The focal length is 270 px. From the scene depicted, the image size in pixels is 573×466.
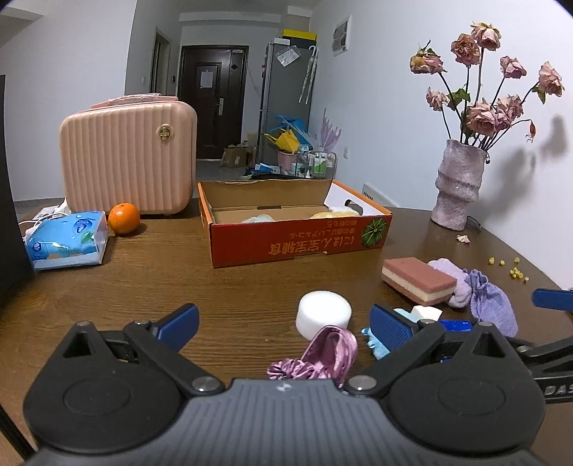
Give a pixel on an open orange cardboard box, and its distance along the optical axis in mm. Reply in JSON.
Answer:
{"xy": [297, 240], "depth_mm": 413}

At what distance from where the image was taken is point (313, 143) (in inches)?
100.92

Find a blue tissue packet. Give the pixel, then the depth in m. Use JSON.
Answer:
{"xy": [68, 240], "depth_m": 0.310}

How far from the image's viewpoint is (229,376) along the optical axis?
8.97 inches

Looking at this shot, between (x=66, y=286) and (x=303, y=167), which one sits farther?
(x=303, y=167)

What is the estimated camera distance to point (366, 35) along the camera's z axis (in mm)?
1421

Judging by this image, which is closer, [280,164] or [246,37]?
[280,164]

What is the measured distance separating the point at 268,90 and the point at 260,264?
9.212 ft

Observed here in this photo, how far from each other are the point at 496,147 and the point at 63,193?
358.0cm

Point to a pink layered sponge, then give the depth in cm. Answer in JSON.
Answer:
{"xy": [417, 280], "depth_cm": 32.5}

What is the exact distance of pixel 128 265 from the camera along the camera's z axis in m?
0.361

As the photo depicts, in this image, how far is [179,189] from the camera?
494 mm

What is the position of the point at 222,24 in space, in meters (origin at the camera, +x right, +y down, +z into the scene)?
(-1.062, -3.639, 3.358)

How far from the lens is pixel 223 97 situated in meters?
4.073

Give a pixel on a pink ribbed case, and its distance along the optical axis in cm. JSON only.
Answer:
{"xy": [129, 161], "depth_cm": 44.2}

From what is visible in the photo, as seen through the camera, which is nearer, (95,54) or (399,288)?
(399,288)

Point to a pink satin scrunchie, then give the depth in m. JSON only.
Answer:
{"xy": [322, 358], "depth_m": 0.210}

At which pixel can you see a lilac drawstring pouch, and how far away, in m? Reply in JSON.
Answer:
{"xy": [492, 301], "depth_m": 0.289}

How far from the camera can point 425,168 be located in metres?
1.065

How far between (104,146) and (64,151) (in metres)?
0.103

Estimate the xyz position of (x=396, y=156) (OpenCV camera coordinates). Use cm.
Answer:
(58.8, -44.5, 129.3)

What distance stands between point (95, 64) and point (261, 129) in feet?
6.746

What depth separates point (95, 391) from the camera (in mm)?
45
